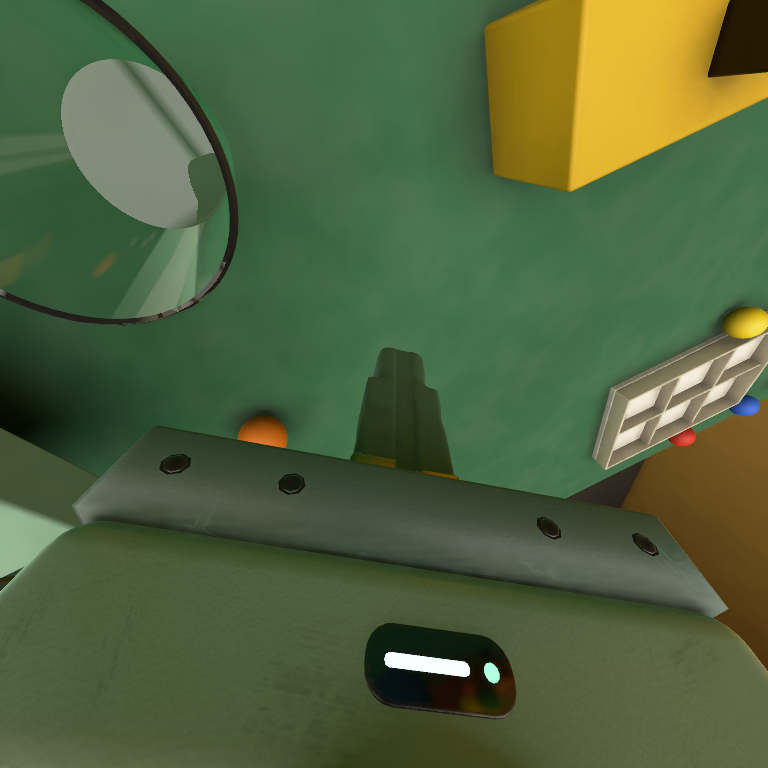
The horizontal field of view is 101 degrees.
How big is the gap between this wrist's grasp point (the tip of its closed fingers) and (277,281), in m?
0.09

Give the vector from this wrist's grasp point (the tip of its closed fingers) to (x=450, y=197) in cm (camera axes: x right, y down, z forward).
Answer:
(3.2, -9.9, 2.9)

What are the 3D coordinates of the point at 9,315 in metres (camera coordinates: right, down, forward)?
(-0.179, -0.033, 0.151)

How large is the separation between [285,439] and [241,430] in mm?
30

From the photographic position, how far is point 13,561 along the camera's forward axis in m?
0.14

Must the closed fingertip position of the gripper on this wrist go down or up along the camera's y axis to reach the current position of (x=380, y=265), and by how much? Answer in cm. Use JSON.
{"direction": "up", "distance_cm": 6.5}

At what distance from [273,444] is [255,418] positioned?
0.076 ft

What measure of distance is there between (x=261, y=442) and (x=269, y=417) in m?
0.02

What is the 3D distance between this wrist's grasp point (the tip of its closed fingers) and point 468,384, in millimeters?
152

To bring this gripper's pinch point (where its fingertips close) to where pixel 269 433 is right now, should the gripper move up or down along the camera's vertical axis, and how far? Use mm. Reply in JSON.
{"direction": "down", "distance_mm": 41}

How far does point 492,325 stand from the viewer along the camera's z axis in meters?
0.25

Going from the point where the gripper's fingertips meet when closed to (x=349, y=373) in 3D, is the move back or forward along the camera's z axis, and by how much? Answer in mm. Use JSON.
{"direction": "forward", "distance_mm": 84}

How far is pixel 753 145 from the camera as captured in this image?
225 millimetres

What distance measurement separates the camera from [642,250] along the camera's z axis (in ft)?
0.83

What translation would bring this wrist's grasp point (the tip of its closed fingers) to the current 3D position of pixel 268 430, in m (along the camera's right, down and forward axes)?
(-0.085, 0.039, 0.063)

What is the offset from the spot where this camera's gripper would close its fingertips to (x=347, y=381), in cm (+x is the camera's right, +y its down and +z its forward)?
(-3.4, 0.6, 8.8)

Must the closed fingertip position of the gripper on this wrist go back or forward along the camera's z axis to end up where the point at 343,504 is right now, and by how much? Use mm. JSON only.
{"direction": "back", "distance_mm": 96}

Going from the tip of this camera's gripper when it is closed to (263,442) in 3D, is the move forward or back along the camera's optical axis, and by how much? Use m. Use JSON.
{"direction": "forward", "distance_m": 0.060}

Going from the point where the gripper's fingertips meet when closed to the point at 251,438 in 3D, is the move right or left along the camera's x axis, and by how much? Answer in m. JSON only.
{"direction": "left", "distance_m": 0.095}

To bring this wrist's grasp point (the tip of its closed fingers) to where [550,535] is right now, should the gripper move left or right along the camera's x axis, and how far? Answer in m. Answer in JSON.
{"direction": "right", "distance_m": 0.025}
